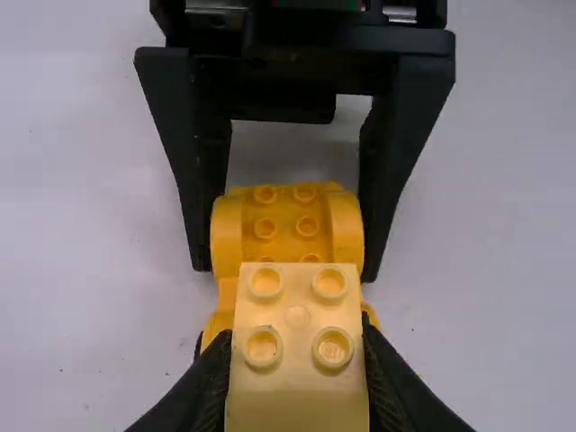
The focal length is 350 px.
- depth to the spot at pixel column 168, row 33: 5 inches.
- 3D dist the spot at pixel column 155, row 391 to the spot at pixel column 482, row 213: 6 inches.
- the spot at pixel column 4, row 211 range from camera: 7 inches.
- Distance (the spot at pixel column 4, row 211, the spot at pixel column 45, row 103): 3 inches.
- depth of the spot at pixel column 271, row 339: 3 inches.
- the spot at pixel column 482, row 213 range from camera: 7 inches.
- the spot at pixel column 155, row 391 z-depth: 5 inches.
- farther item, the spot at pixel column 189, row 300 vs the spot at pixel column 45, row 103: The spot at pixel column 45, row 103.
